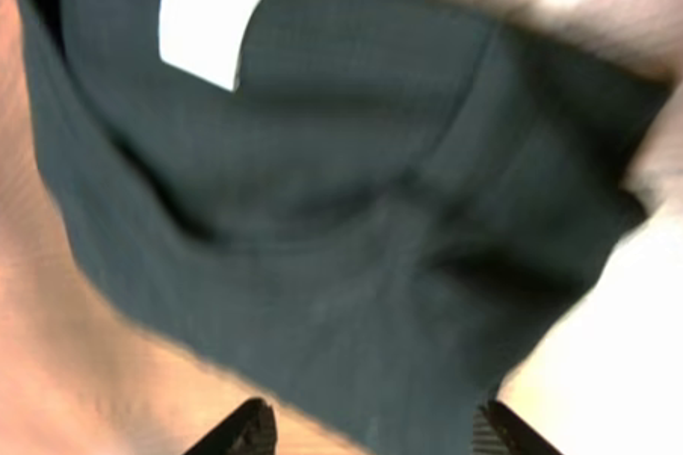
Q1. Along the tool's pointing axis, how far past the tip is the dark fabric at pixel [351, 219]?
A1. I'd say 11.5 cm.

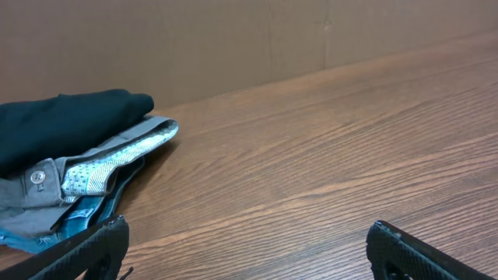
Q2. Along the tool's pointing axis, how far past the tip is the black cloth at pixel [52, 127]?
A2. I'd say 20.6 cm.

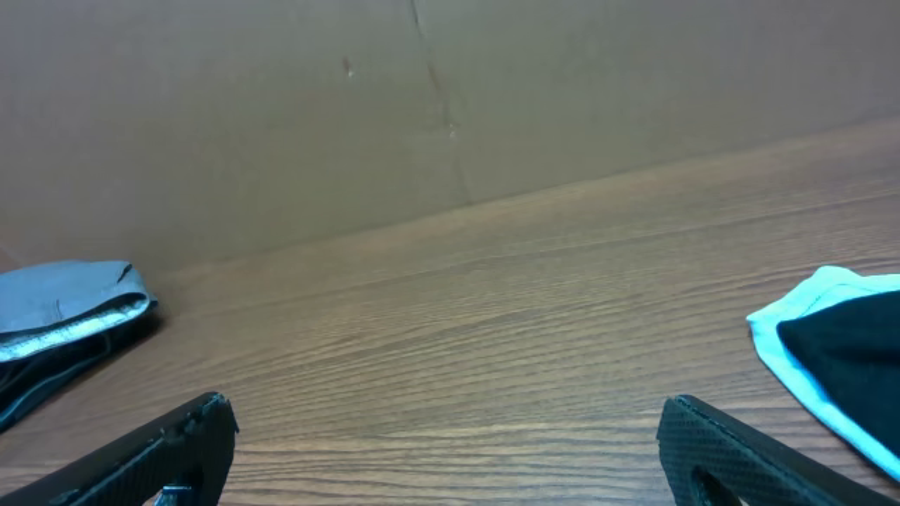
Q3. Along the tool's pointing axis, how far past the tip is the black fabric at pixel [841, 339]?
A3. I'd say 15.4 cm.

